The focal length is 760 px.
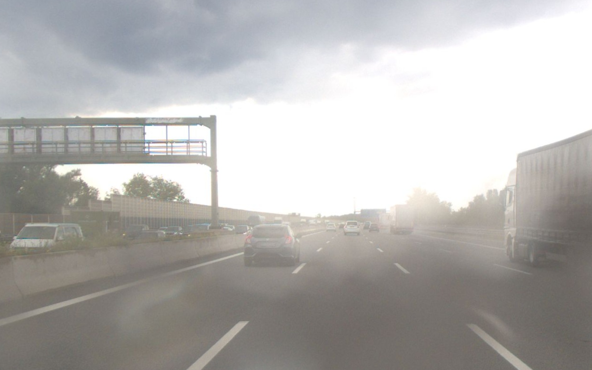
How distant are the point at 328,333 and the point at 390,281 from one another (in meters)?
9.60

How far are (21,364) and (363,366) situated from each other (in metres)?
3.63

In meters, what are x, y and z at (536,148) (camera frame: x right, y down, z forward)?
(8.38, -1.22, 26.17)

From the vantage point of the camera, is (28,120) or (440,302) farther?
(28,120)

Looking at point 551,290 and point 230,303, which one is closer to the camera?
point 230,303

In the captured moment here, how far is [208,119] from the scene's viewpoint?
171ft

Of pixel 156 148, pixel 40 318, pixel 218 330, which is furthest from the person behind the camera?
pixel 156 148

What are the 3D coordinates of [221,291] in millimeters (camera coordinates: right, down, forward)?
(-1632, 2234, 16922)

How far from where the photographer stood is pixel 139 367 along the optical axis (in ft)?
27.1

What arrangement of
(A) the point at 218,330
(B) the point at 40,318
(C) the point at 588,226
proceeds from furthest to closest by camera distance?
1. (C) the point at 588,226
2. (B) the point at 40,318
3. (A) the point at 218,330

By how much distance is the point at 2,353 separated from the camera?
30.0ft

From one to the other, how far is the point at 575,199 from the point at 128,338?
15590mm

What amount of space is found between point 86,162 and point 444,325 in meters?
44.1

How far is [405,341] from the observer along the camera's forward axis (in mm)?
9614

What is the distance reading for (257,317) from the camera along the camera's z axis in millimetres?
12521

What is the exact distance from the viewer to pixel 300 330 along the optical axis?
10843 millimetres

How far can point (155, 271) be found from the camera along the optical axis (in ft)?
79.6

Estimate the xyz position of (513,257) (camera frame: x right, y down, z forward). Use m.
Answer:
(8.70, 2.75, 29.92)

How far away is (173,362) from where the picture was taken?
28.2 feet

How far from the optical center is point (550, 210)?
80.0 ft

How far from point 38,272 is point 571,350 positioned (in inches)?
459

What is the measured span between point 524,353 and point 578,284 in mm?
10621
